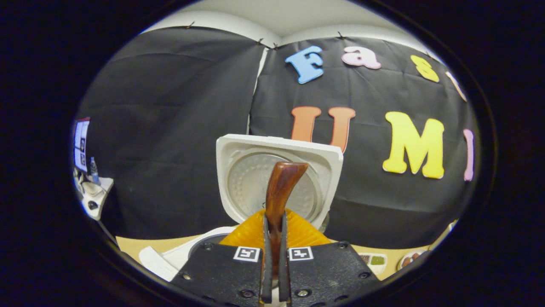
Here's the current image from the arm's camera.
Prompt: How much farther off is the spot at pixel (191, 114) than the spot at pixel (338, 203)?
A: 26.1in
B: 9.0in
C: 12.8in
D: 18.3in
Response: B

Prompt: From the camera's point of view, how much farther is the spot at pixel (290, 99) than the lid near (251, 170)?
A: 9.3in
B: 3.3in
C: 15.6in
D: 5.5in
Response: C

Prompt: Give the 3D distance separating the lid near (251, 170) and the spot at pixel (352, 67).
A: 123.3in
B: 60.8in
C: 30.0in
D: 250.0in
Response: C

